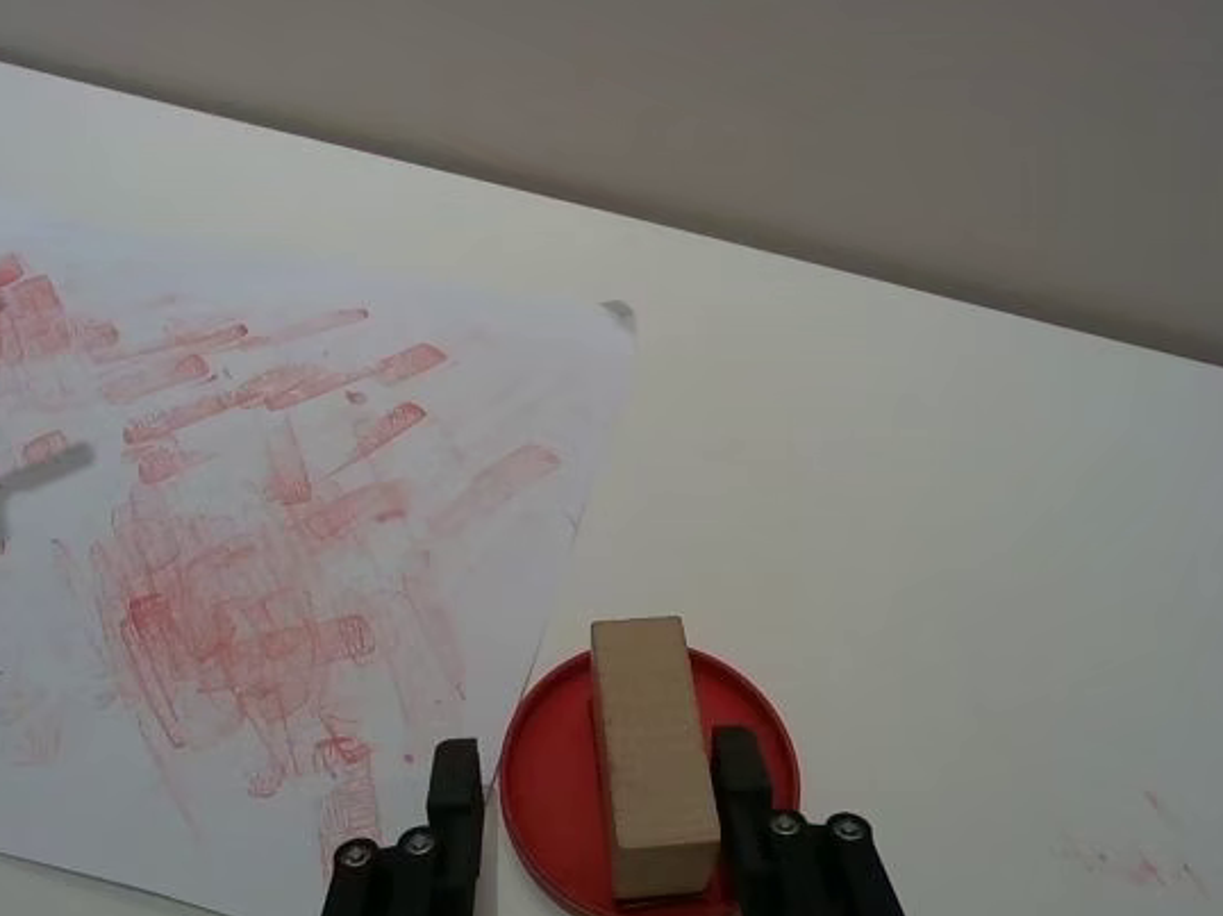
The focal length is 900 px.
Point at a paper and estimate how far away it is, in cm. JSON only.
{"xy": [189, 514], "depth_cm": 24.6}
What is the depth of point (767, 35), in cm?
27.0
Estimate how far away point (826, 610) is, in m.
0.228
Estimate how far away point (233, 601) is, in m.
0.231
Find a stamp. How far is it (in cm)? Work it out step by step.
Pixel: (651, 753)
Edge pixels: (641, 619), (669, 895)
Size in pixels = sqrt((669 - 641)**2 + (895 - 619)**2) = 277 px
Real size ~ 5.2 cm
Depth = focal length * real size / size in pixels = 900 * 5.2 / 277 = 16.9 cm
